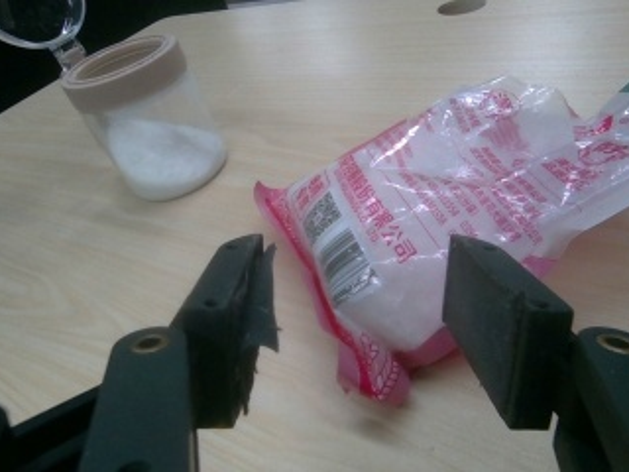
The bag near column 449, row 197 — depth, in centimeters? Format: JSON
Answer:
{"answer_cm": 15.9}
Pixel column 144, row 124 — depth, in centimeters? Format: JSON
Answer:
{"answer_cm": 27.4}
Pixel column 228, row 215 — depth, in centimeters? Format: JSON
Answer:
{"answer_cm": 28.5}
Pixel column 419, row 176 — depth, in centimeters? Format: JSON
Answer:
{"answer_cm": 17.5}
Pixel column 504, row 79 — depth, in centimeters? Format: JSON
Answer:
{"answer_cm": 22.1}
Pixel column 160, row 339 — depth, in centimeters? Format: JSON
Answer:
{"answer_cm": 6.8}
